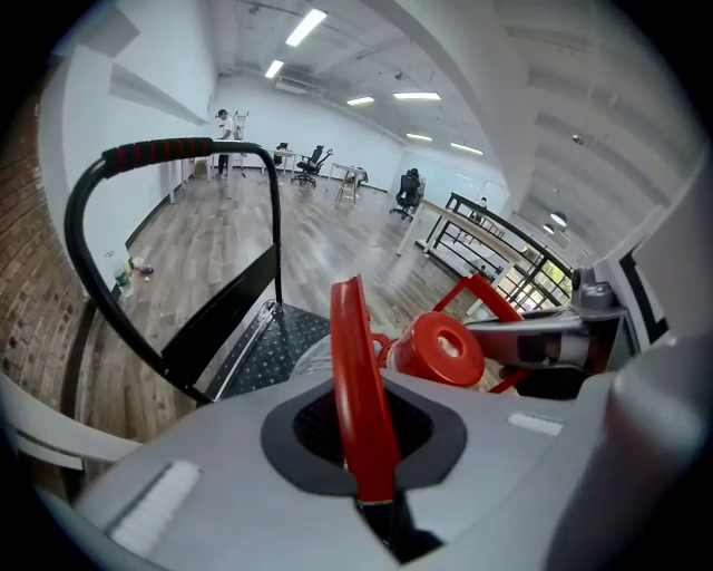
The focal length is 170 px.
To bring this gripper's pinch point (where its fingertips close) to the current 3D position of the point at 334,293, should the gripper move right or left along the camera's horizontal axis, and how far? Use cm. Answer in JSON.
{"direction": "left", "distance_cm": 2.1}

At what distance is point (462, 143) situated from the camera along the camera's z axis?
4.172 m

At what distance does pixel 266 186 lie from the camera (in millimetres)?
2943

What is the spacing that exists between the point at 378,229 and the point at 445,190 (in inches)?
189.05

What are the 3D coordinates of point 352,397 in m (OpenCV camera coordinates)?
(-0.001, 0.046, 0.062)

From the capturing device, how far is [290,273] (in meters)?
1.220

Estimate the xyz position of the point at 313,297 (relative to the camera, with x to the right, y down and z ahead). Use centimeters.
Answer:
(-28.7, 8.3, 111.5)

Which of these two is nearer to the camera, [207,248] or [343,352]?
[343,352]

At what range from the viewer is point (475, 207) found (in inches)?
74.87

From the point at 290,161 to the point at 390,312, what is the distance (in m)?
5.720

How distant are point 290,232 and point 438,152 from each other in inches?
256.92

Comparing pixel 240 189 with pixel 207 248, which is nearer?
pixel 207 248

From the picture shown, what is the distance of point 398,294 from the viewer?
4.700ft

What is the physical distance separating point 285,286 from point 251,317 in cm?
33.3

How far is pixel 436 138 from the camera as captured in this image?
182.83 inches

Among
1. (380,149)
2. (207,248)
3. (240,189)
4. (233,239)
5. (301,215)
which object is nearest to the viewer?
(207,248)

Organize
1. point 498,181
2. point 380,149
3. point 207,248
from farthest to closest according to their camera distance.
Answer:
point 380,149 → point 498,181 → point 207,248

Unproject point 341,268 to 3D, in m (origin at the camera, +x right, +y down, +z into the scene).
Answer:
(-0.129, -0.149, 1.479)

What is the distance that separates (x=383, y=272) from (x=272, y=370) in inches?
52.24

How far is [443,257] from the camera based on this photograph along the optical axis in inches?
95.11

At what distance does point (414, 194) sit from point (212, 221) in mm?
3941

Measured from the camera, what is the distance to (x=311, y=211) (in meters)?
2.435

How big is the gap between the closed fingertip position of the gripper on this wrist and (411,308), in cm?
132.8

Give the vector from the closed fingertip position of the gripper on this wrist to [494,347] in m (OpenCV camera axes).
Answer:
(0.105, -0.002, 0.000)

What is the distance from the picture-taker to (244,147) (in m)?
0.272

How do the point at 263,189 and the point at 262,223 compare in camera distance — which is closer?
the point at 262,223

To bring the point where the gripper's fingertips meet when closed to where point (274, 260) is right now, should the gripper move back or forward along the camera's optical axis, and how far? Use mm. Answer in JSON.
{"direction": "forward", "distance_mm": 440}
